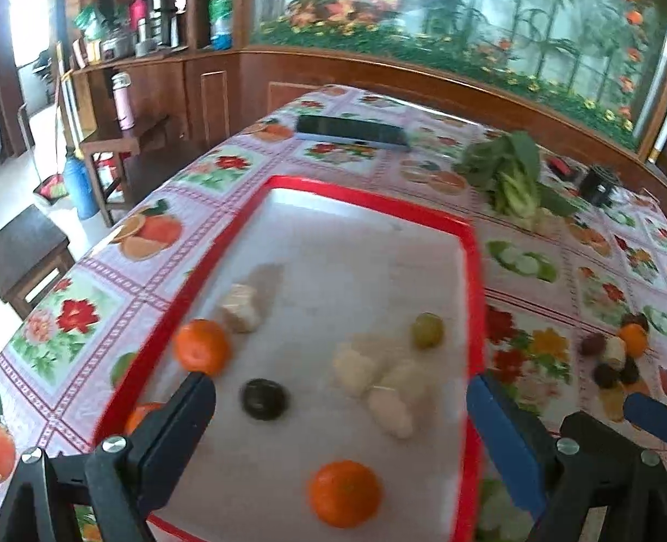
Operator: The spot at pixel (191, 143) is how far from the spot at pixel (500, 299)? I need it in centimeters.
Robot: distance from the spot at pixel (500, 299) to the spot at pixel (191, 143) is roughly 112.8 cm
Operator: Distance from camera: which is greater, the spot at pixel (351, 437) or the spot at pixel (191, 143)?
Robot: When the spot at pixel (351, 437) and the spot at pixel (191, 143) are compared by camera distance, the farther is the spot at pixel (191, 143).
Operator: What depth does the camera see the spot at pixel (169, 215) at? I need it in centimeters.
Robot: In this image, the depth of the spot at pixel (169, 215) is roughly 29.2 cm.
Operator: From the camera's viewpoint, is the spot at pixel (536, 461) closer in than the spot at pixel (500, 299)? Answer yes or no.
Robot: yes
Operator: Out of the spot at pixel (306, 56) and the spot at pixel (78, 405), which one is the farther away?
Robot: Of the spot at pixel (306, 56) and the spot at pixel (78, 405), the more remote from the camera is the spot at pixel (306, 56).
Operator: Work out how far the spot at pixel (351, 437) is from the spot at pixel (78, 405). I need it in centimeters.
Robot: A string stretched from the spot at pixel (351, 437) to the spot at pixel (78, 405) would measure 18.3 cm.
